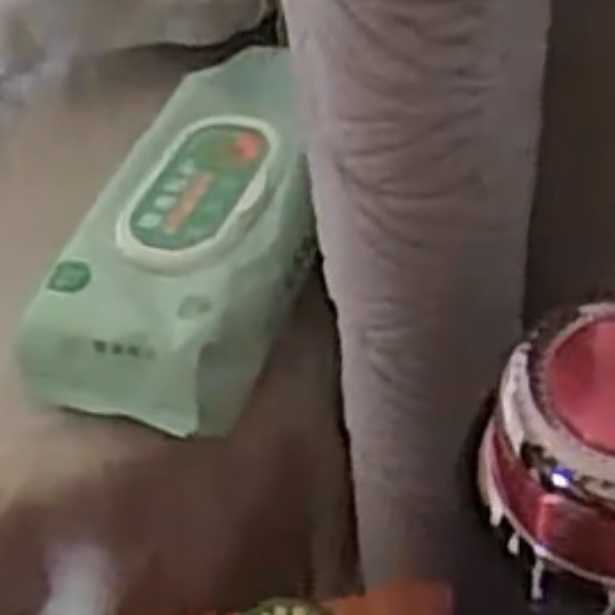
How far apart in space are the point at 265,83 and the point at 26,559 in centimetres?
26.9

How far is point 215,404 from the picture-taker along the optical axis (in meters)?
0.63

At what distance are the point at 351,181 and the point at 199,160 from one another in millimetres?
256

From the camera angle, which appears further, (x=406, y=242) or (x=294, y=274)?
(x=294, y=274)

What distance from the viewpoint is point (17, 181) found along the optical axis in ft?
2.56

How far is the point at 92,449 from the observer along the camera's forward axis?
667 mm

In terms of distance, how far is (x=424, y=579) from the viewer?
0.57m

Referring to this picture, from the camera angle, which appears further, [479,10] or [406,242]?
[406,242]

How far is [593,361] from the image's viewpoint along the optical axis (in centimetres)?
37.1

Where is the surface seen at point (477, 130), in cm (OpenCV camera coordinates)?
(5.0, -5.2, 41.4)

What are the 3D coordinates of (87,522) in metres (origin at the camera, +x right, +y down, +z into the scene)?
(-0.106, 0.104, 0.683)

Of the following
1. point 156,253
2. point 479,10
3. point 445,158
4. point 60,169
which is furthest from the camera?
point 60,169

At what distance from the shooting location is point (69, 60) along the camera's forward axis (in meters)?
0.81

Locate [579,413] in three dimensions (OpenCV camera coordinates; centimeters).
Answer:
(7.0, 2.7, 36.3)

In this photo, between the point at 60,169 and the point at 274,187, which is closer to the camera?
the point at 274,187

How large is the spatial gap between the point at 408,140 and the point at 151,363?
24.2cm

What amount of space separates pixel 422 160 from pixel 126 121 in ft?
1.35

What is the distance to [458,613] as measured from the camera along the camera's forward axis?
55.4 cm

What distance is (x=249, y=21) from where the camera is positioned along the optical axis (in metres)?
0.77

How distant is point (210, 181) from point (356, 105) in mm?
272

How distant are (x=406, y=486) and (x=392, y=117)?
7.98 inches

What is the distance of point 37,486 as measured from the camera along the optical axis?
65.4 centimetres

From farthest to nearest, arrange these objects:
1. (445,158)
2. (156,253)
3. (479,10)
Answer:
(156,253) → (445,158) → (479,10)
